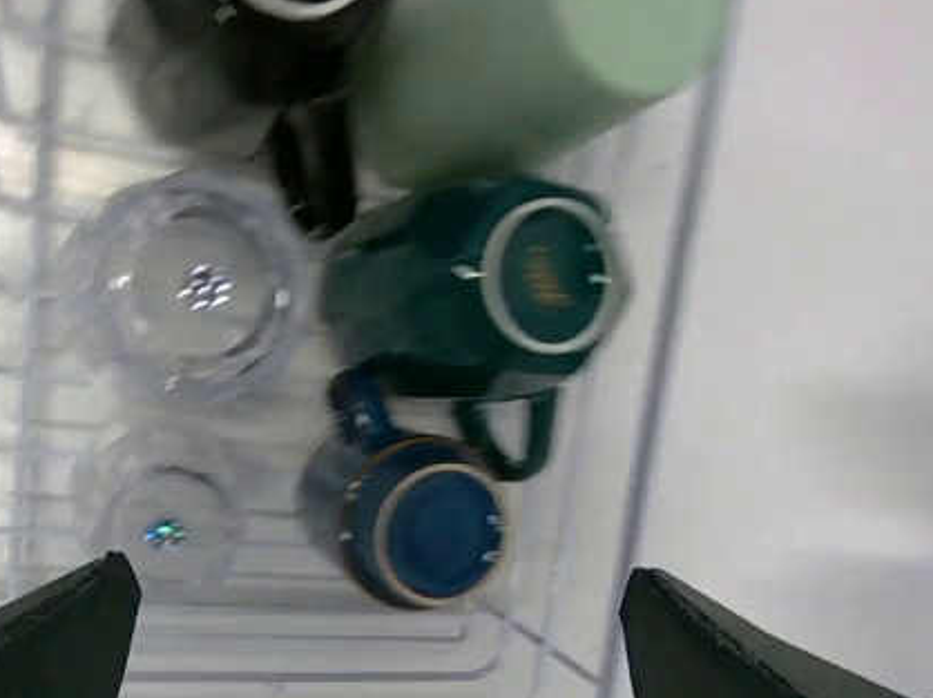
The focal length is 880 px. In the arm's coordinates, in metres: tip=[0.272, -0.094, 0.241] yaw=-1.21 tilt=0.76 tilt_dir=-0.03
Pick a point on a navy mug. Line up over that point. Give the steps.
Navy mug: at (402, 507)
Spot straight below the gripper: (214, 421)
Offset right in the image ≈ 0.050 m
Offset up in the image ≈ -0.019 m
Image right, in the arm's axes = (cos(yaw), sin(yaw)) = (cos(-1.21), sin(-1.21)) = (0.353, -0.936)
Image up, in the arm's axes = (-sin(yaw), cos(yaw)) = (0.936, 0.353)
Move = offset right · image right + offset up · image up = 0.050 · (0.353, -0.936) + (-0.019) · (0.936, 0.353) = (0.000, -0.054) m
New position = tip + move = (0.272, -0.094) + (0.000, -0.054) = (0.272, -0.148) m
Length of the move = √(0.000² + (-0.054)²) = 0.054 m
Already lined up (within 0.02 m)? 0.054 ≥ 0.02, so no
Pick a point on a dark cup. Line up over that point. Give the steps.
Dark cup: at (233, 32)
Spot straight below the gripper: (214, 421)
Offset right in the image ≈ -0.006 m (measured parallel to the ground, though from here the point appears right of the landing spot)
Offset up in the image ≈ 0.118 m
Image right, in the arm's axes = (cos(yaw), sin(yaw)) = (cos(-1.21), sin(-1.21)) = (0.353, -0.936)
Image up, in the arm's axes = (-sin(yaw), cos(yaw)) = (0.936, 0.353)
Move = offset right · image right + offset up · image up = -0.006 · (0.353, -0.936) + 0.118 · (0.936, 0.353) = (0.108, 0.047) m
New position = tip + move = (0.272, -0.094) + (0.108, 0.047) = (0.380, -0.047) m
Length of the move = √(0.108² + 0.047²) = 0.118 m
Already lined up (within 0.02 m)? 0.118 ≥ 0.02, so no
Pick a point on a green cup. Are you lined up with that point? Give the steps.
Green cup: at (476, 293)
Spot straight below the gripper: (214, 421)
Offset right in the image ≈ 0.062 m
Offset up in the image ≈ 0.051 m
Image right, in the arm's axes = (cos(yaw), sin(yaw)) = (cos(-1.21), sin(-1.21)) = (0.353, -0.936)
Image up, in the arm's axes = (-sin(yaw), cos(yaw)) = (0.936, 0.353)
Move = offset right · image right + offset up · image up = 0.062 · (0.353, -0.936) + 0.051 · (0.936, 0.353) = (0.070, -0.040) m
New position = tip + move = (0.272, -0.094) + (0.070, -0.040) = (0.342, -0.134) m
Length of the move = √(0.070² + (-0.040)²) = 0.081 m
Lined up (within 0.02 m)? 0.081 ≥ 0.02, so no
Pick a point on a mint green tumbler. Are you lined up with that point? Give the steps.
Mint green tumbler: at (532, 43)
Spot straight below the gripper: (214, 421)
Offset right in the image ≈ 0.078 m
Offset up in the image ≈ 0.122 m
Image right, in the arm's axes = (cos(yaw), sin(yaw)) = (cos(-1.21), sin(-1.21)) = (0.353, -0.936)
Image up, in the arm's axes = (-sin(yaw), cos(yaw)) = (0.936, 0.353)
Move = offset right · image right + offset up · image up = 0.078 · (0.353, -0.936) + 0.122 · (0.936, 0.353) = (0.142, -0.030) m
New position = tip + move = (0.272, -0.094) + (0.142, -0.030) = (0.414, -0.124) m
Length of the move = √(0.142² + (-0.030)²) = 0.145 m
Lined up (within 0.02 m)? 0.145 ≥ 0.02, so no
